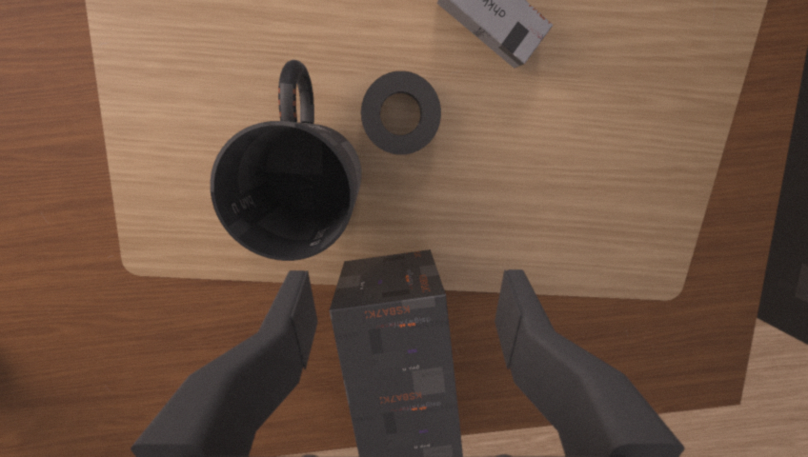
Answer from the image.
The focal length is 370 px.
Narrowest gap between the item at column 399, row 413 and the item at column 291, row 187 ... 4.0 centimeters
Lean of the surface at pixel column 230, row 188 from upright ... 1°
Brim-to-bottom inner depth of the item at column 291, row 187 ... 9.0 centimeters
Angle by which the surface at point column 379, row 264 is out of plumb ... 0°
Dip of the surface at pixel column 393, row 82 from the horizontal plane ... 0°
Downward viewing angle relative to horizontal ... 74°
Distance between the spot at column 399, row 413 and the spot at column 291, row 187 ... 19.2 centimeters
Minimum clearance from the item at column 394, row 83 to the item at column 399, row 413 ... 8.6 centimeters
